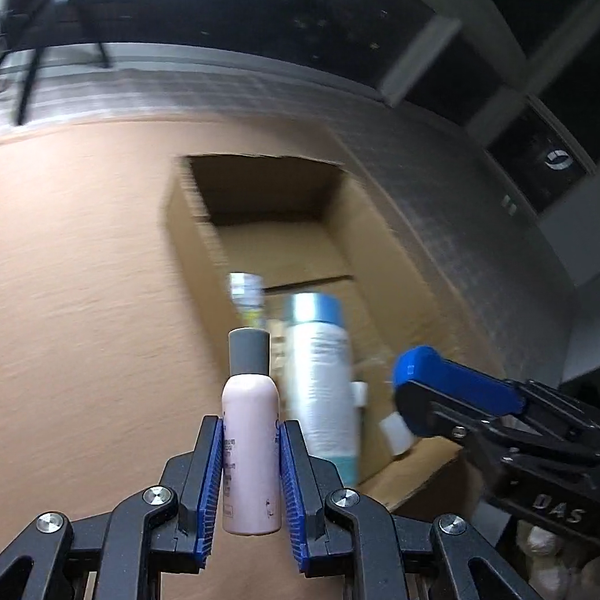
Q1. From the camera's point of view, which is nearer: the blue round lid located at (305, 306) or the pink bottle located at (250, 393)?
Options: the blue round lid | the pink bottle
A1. the pink bottle

